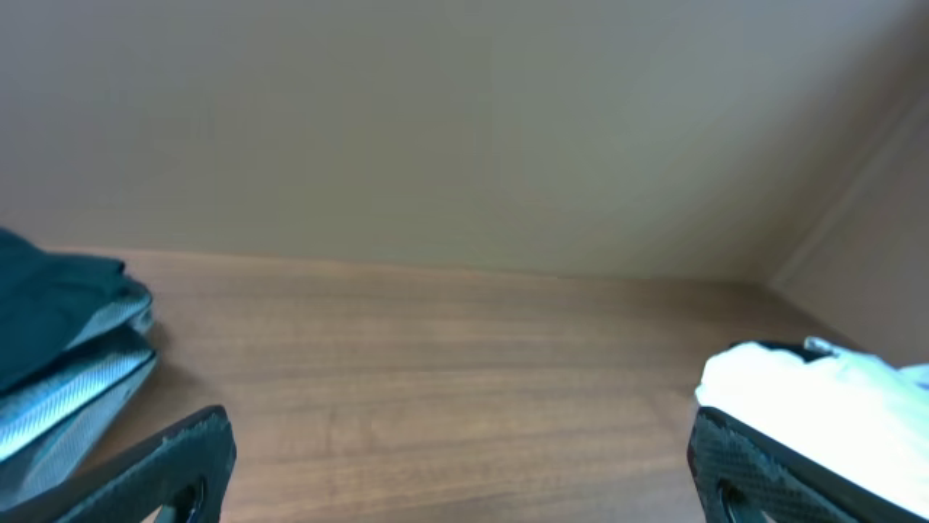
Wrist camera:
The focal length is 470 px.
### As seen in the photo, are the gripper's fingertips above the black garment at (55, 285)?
no

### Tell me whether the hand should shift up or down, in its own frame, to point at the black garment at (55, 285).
down

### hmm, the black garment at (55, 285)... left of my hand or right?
left

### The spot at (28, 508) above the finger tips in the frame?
no

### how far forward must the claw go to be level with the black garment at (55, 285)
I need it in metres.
0.220 metres

